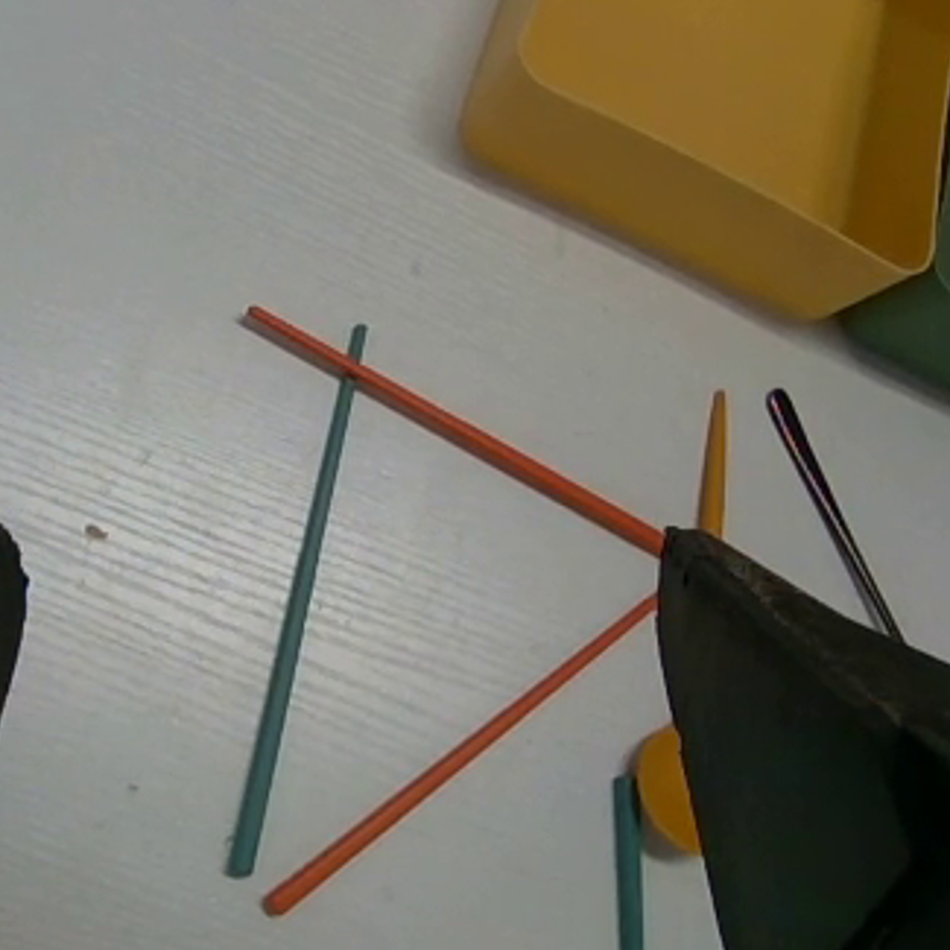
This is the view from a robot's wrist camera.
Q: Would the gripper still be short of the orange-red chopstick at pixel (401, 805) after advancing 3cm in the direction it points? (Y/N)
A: Y
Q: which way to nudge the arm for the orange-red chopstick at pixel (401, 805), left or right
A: right
